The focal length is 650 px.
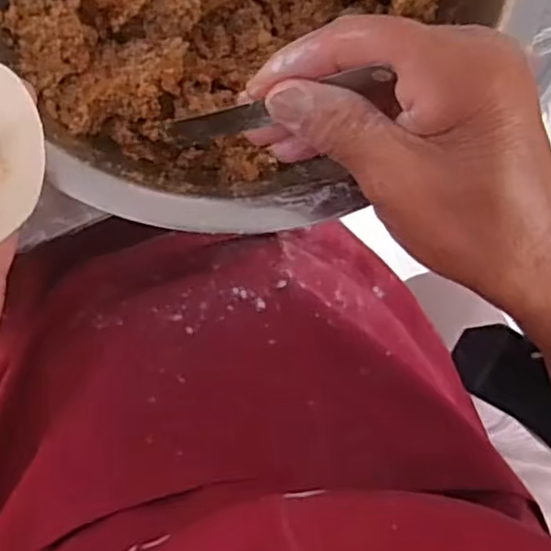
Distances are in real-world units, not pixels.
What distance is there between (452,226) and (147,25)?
0.196 m

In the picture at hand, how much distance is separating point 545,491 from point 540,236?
0.324 meters

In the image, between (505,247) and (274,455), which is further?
(274,455)

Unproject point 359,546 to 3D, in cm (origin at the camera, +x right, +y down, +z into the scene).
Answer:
(2.2, 7.3, 19.7)

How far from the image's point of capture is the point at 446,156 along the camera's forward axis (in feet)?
0.668

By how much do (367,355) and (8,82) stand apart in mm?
247

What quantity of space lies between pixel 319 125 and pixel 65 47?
14.1cm

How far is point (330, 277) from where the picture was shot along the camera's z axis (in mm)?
428

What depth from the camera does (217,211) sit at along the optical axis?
267 mm

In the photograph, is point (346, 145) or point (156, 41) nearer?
point (346, 145)

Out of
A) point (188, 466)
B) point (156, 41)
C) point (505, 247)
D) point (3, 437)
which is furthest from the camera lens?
point (3, 437)

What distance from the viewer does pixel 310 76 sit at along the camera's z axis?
0.221 meters

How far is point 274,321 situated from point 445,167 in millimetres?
196

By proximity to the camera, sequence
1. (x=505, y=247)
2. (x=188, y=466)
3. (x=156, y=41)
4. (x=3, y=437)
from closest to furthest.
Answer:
(x=505, y=247)
(x=156, y=41)
(x=188, y=466)
(x=3, y=437)

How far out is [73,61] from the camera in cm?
29.1

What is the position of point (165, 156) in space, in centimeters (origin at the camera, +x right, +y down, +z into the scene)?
(-5.6, -6.1, 32.0)

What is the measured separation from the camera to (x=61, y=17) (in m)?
0.285

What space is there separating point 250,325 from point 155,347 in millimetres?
56

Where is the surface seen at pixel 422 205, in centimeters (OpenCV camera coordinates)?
(4.5, -2.3, 21.1)

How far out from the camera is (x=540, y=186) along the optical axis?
211 mm

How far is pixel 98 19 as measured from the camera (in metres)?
0.301

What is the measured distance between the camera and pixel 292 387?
0.369 meters

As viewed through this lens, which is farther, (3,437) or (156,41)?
(3,437)
